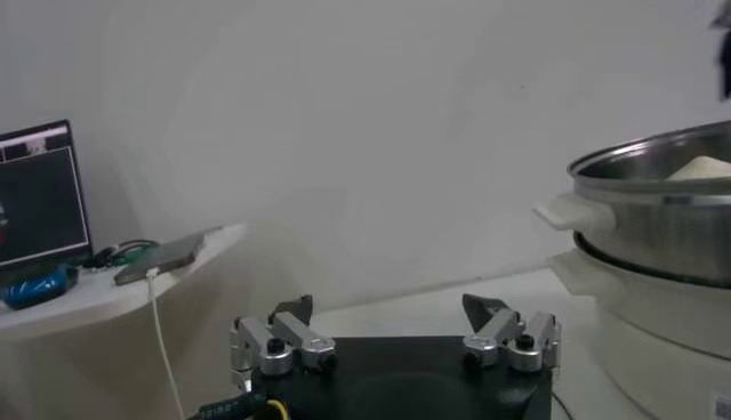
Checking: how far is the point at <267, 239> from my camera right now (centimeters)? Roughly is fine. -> 74 centimeters
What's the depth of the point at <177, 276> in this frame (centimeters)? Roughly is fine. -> 42 centimeters
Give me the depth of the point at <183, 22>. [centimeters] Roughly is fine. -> 68 centimeters
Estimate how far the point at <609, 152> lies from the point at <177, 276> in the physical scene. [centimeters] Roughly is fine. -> 51 centimeters
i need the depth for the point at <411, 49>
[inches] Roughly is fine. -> 25 inches
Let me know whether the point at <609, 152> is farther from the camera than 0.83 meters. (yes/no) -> no
